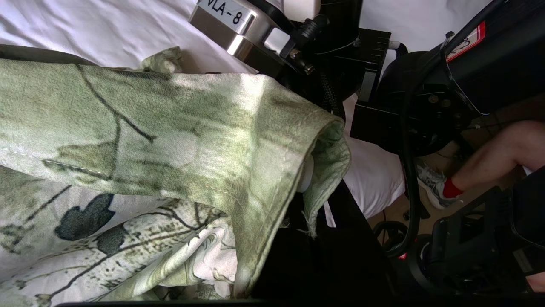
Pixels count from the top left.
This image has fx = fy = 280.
**I'd like the distance from the camera to pixel [146, 38]. Round it.**
Depth: 45cm.

**From where the camera stands, is pixel [481, 152] or pixel [439, 161] closer?**
Pixel [481, 152] is nearer.

**Of pixel [493, 174] and pixel [370, 162], which has the smaller depth?**
Pixel [370, 162] sits closer.

**Distance from pixel [370, 162] to pixel [439, 161]? Round it.**
roughly 141cm

**Tell me the distance from the viewpoint to pixel [196, 63]. Round it.**
Looks like 47cm.

**Compute the depth of pixel [366, 175] in camera coordinates. Round it.**
That's 53cm.

**How far is pixel [481, 152] from pixel [366, 175]? Round it.**
I get 116cm.

